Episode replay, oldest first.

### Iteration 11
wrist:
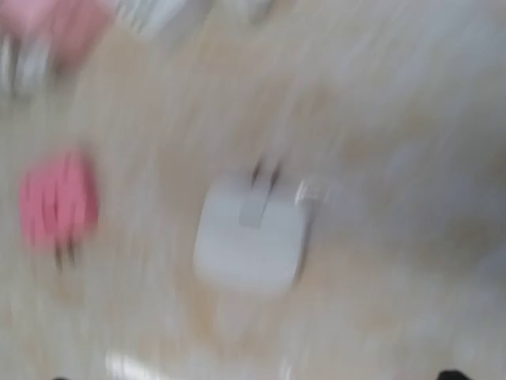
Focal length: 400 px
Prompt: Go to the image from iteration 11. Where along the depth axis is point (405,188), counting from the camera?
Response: ~9.3in

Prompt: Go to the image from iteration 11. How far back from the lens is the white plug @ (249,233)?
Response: ~10.1in


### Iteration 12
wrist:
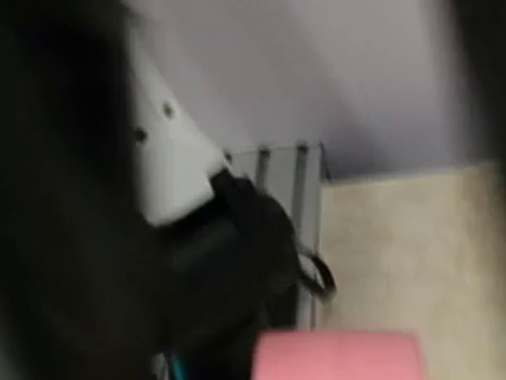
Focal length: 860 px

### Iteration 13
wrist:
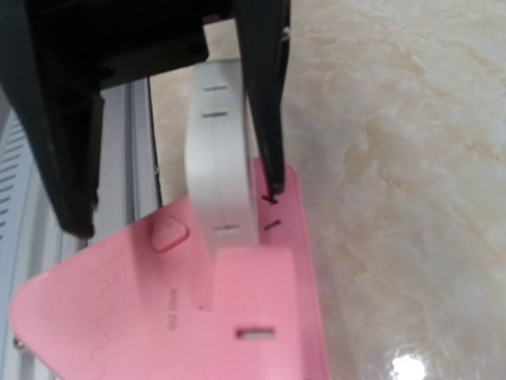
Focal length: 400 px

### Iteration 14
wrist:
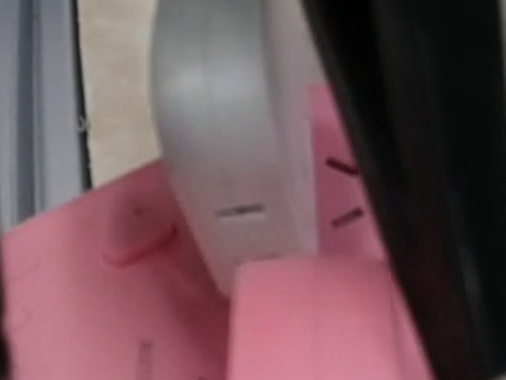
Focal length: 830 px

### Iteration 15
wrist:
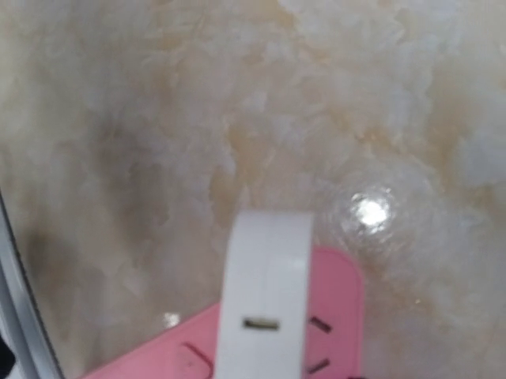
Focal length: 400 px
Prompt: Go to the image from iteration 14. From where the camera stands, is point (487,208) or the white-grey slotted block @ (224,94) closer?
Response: Point (487,208)

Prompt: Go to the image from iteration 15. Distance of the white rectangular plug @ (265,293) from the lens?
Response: ~3.0in

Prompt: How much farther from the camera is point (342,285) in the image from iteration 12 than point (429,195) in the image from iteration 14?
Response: 18.6in

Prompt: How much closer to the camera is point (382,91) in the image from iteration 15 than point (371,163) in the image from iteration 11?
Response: 2.5in

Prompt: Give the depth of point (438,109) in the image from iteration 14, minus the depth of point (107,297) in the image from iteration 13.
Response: -2.9in

